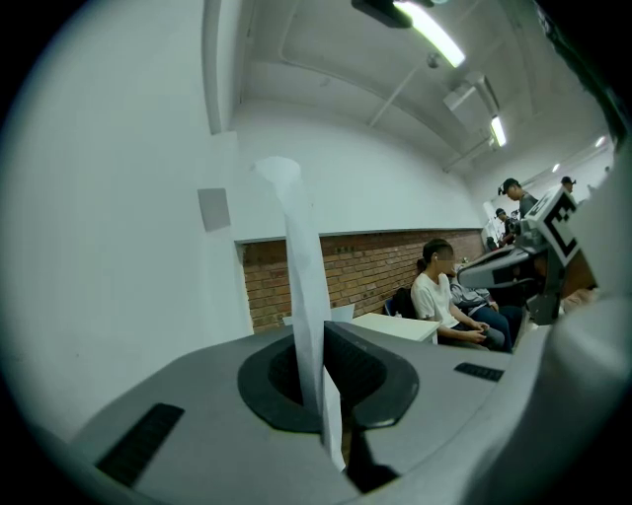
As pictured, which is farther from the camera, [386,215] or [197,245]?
[386,215]

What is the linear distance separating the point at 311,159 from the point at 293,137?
0.299 meters

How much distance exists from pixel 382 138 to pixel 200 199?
7.028ft

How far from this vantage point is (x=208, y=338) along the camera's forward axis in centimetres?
51.2

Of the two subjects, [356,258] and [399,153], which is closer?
[356,258]

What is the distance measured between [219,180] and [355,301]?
120.3 centimetres

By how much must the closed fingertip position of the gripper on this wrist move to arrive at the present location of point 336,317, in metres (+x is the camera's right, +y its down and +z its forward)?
(0.071, 0.237, 0.505)

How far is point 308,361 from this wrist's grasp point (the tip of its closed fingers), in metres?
0.035

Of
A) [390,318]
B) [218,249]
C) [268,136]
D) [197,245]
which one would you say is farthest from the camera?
[268,136]

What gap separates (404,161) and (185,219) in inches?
89.72

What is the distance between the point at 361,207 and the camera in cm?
117.3

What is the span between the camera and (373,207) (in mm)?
1215

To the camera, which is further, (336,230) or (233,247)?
(336,230)

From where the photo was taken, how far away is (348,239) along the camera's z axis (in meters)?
1.231

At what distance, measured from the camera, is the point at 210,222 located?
708mm

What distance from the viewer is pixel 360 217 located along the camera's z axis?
1.144 m

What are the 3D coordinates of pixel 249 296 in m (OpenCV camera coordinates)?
(-0.451, 0.301, 0.906)

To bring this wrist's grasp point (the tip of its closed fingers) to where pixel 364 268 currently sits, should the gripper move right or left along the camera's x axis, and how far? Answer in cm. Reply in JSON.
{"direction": "right", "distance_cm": 38.4}

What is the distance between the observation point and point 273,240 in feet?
3.169

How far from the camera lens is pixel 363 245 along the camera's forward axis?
126.5 cm

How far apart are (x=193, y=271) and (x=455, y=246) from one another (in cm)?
294.3

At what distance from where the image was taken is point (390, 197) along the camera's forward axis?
1.320 m

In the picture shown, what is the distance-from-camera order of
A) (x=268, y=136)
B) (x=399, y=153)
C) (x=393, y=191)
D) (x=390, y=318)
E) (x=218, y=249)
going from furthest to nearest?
(x=399, y=153)
(x=393, y=191)
(x=268, y=136)
(x=390, y=318)
(x=218, y=249)

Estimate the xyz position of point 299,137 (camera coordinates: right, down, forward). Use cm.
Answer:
(-16.8, -103.5, 116.3)

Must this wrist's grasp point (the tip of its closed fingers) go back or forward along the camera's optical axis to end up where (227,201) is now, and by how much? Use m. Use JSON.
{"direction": "forward", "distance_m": 0.583}

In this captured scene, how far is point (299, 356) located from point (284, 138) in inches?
58.87

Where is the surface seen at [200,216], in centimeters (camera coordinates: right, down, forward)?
(-61.6, -18.1, 65.7)
